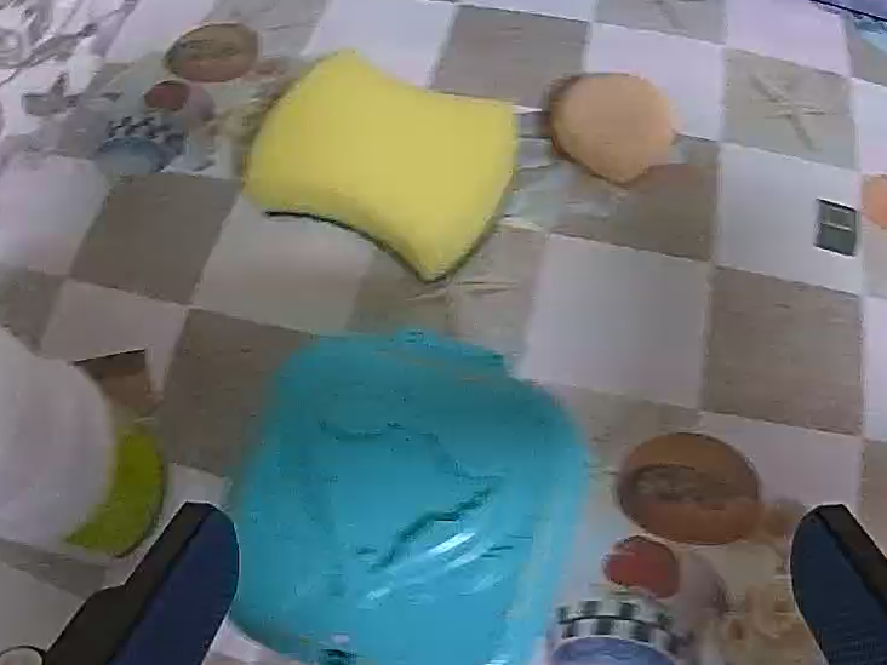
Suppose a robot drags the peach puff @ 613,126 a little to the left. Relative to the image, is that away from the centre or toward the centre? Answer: Toward the centre.
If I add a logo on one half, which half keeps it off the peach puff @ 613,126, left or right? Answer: Left.
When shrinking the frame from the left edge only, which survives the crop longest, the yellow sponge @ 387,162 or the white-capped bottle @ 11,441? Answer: The yellow sponge.
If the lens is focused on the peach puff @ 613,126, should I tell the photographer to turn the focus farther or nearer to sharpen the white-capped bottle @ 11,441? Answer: Nearer.
